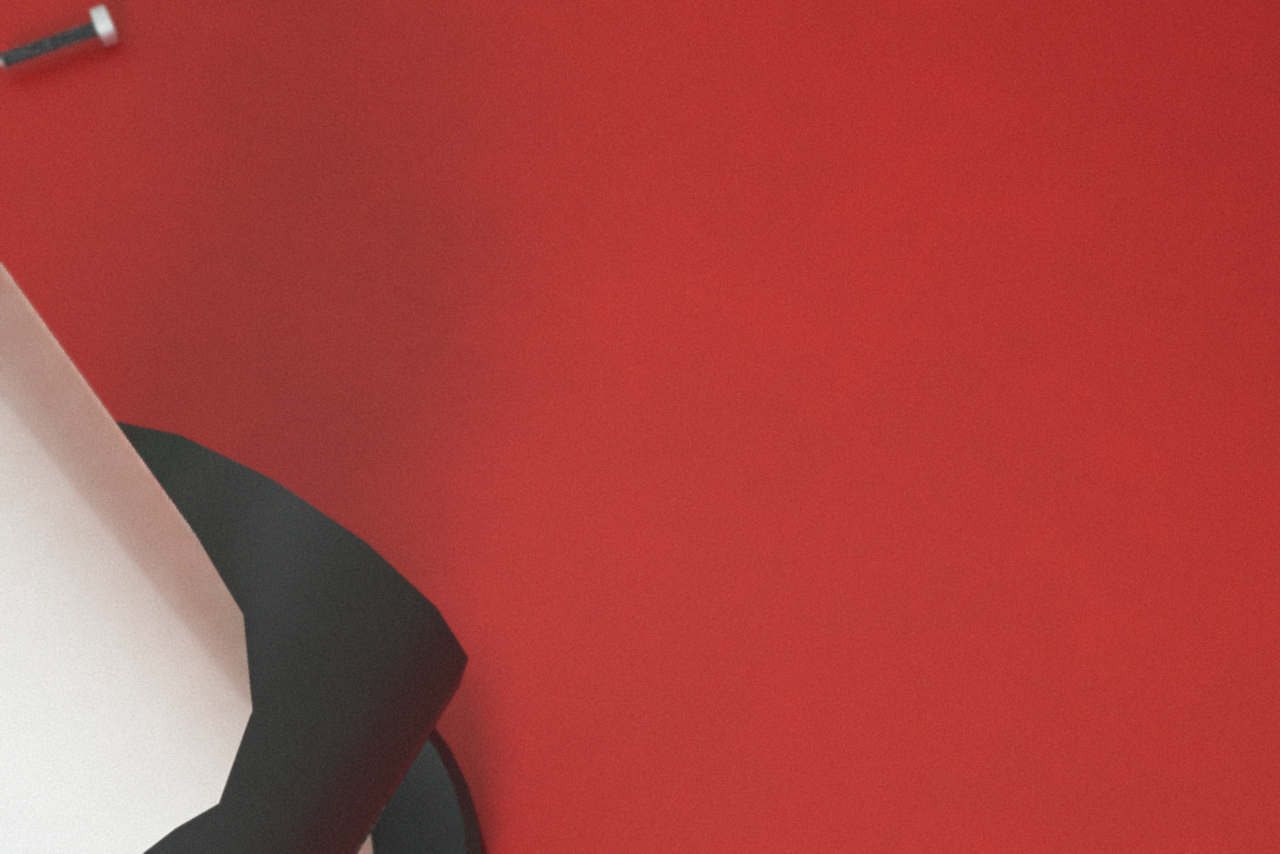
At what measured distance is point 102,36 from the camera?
63.2 centimetres

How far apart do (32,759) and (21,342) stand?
0.074 meters

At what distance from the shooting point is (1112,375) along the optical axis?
1.840 ft

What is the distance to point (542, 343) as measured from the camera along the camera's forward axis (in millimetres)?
568

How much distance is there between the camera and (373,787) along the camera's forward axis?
34.8 cm

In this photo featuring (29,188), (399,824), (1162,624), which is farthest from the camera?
(29,188)

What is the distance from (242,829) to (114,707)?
2.20 inches

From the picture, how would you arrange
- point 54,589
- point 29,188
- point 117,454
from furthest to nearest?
point 29,188 → point 117,454 → point 54,589

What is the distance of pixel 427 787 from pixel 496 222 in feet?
0.762

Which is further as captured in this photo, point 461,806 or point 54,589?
point 461,806

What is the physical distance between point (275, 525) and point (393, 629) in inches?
1.36

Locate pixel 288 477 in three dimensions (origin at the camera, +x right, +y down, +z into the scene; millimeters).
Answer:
(-121, 17, 541)

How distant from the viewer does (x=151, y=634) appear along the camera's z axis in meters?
0.278

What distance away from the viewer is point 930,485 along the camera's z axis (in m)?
0.539

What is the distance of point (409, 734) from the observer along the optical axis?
356 millimetres

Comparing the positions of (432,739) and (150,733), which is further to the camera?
(432,739)

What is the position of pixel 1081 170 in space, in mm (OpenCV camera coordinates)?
(170, -99, 608)

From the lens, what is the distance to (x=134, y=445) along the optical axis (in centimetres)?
34.5

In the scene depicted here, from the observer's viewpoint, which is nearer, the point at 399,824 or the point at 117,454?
the point at 117,454

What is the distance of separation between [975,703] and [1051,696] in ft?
0.080

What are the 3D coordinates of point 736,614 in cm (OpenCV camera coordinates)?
(3.2, 6.1, 51.5)

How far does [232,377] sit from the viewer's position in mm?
561

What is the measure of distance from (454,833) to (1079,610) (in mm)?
216
